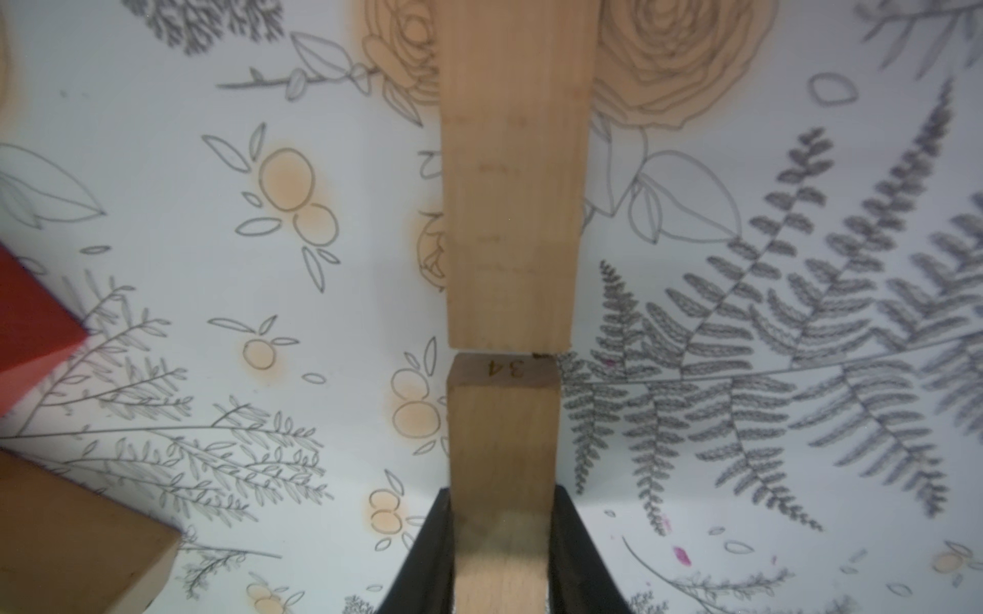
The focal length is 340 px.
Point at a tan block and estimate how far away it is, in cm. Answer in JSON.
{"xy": [499, 452], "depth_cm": 7.6}
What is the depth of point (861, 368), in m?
0.082
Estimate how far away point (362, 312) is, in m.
0.084
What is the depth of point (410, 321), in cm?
8.4
